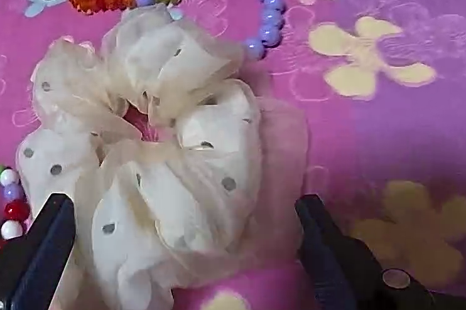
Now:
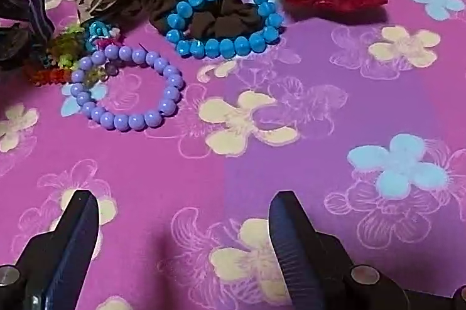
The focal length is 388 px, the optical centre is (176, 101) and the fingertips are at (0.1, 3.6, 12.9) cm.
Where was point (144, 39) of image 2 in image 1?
out of view
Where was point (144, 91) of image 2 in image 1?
[233, 16]
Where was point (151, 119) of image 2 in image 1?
[251, 50]
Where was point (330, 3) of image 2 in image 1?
out of view
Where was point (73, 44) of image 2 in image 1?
out of view
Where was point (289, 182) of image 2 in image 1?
[433, 134]
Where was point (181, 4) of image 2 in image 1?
out of view
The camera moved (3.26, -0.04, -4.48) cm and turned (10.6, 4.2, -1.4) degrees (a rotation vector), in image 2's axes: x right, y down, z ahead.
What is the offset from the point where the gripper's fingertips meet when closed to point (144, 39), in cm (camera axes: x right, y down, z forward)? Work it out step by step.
Match in image 1: out of view, so can't triangulate
Depth by eye ≈ 26.4 cm
Right of the camera = (x − centre x) × depth / focal length = (144 − 176) × 26.4 / 388 = -2.2 cm
Down from the camera = (y − centre y) × depth / focal length = (39 − 101) × 26.4 / 388 = -4.2 cm
Offset = (right, down, depth) − fingertips = (-2.2, -4.2, 26.4) − (0.1, 3.6, 12.9) = (-2.3, -7.8, 13.5) cm
Between the fingers? no
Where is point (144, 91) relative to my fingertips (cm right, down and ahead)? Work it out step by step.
Match in image 1: (233, 16)
Lens distortion: small
Without the rotation = (233, 16) rotated by (-10.6, -4.2, 1.4) degrees = (204, 91)
Disparity in x = 204 − 144 = 60 px
Pixels from centre = 204 − 176 = 28 px
Depth = (focal length × move right − pixels from centre × move ahead) / disparity = (388 × 3.26 − 28 × (-4.48)) / 60 = (1264.88 − (-125.44)) / 60 = 1390.32 / 60 = 23.2 cm
Right of the camera = (x − centre x) × depth / focal length = (144 − 176) × 23.2 / 388 = -1.9 cm
Down from the camera = (y − centre y) × depth / focal length = (91 − 101) × 23.2 / 388 = -0.6 cm
Offset = (right, down, depth) − fingertips = (-1.9, -0.6, 23.2) − (0.1, 3.6, 12.9) = (-2.0, -4.2, 10.3) cm
Between the fingers? no
